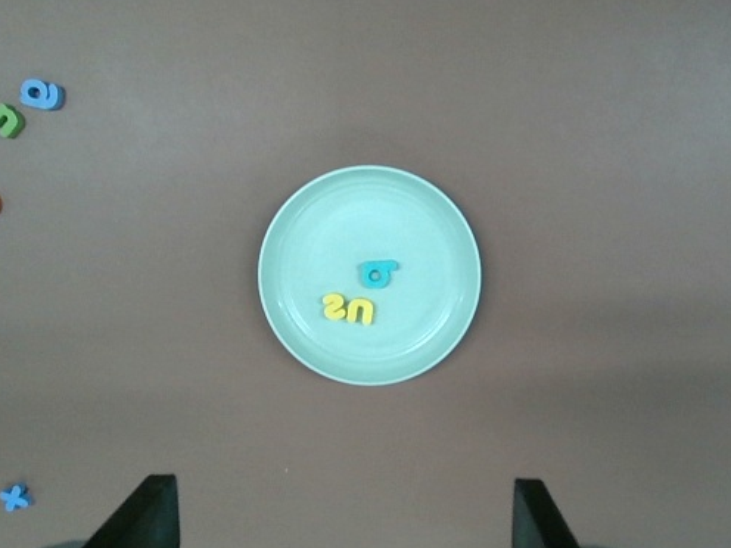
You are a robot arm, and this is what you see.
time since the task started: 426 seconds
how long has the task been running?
it's been running for 426 seconds.
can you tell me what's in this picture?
a pale turquoise plate holding a few small colorful letter shapes sits on a plain brownish-grey surface, with more shapes off to the left and two dark gripper fingers at the bottom.
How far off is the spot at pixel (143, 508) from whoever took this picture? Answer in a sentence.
The spot at pixel (143, 508) is at a depth of 130 millimeters.
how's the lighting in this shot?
fairly dim but even, with soft shadows
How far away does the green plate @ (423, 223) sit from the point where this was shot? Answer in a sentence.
The green plate @ (423, 223) is at a depth of 516 millimeters.
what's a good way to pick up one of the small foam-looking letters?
pinch it gently by its edges
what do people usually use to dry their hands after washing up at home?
a hand towel
